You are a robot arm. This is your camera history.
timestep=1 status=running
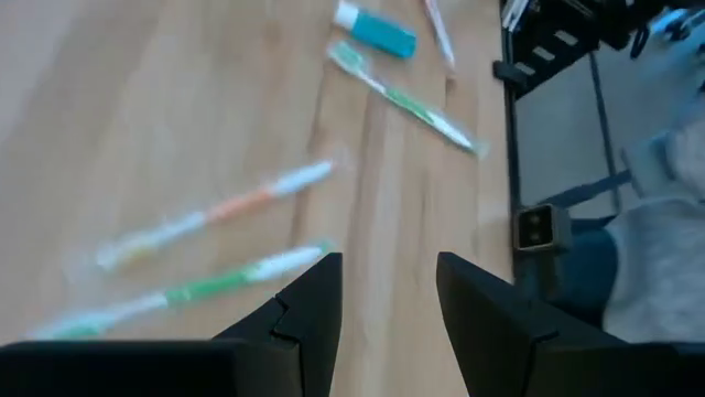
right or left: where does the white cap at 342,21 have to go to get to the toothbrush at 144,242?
left
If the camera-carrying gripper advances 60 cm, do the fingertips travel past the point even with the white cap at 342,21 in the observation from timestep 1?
yes
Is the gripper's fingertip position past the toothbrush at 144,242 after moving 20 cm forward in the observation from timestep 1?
yes
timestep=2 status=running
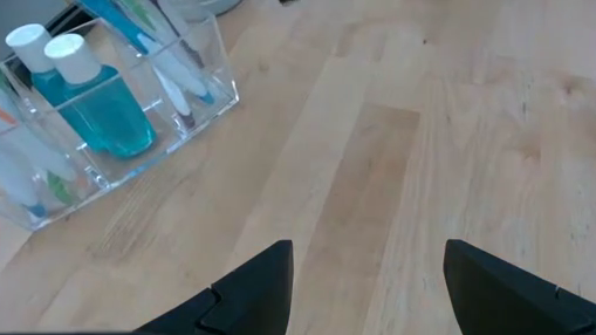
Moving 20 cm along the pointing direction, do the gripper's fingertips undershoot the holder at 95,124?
no
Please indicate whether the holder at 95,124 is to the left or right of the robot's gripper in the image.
left
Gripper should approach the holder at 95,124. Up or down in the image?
up
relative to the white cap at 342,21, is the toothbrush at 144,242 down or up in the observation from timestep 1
down
